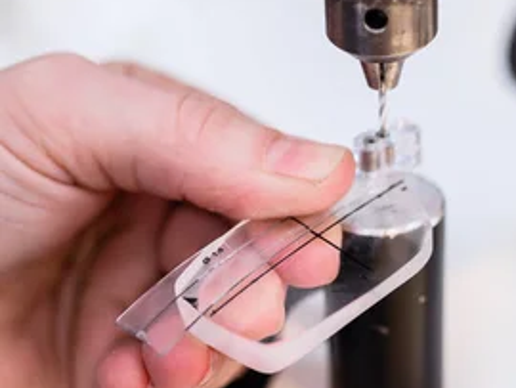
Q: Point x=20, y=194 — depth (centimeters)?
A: approx. 49.2 cm
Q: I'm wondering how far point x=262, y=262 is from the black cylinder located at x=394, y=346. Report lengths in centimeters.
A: approx. 3.0 cm
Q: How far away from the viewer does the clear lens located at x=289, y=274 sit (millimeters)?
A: approx. 465 mm
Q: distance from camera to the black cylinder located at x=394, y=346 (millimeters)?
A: approx. 468 mm
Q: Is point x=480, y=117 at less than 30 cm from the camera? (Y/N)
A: N
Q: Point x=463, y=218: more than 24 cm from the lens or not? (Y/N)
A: Y
